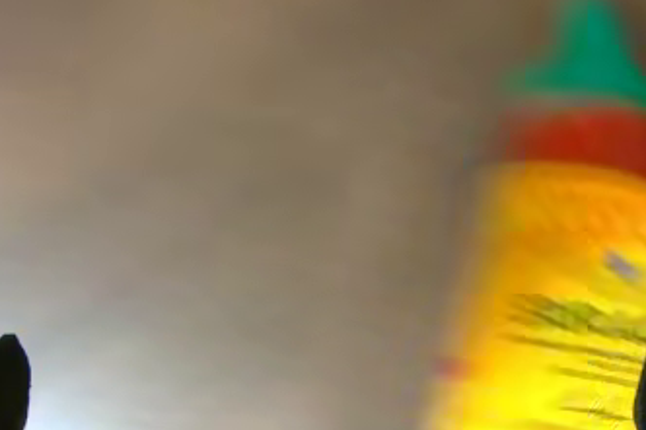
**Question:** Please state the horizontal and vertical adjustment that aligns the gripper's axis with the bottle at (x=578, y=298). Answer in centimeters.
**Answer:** 6.1 centimetres to the right and 3.0 centimetres down

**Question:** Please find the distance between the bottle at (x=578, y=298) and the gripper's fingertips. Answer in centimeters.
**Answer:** about 8.8 centimetres

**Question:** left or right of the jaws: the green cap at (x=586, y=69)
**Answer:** right

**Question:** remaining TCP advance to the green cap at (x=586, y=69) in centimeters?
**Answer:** about 12.0 centimetres

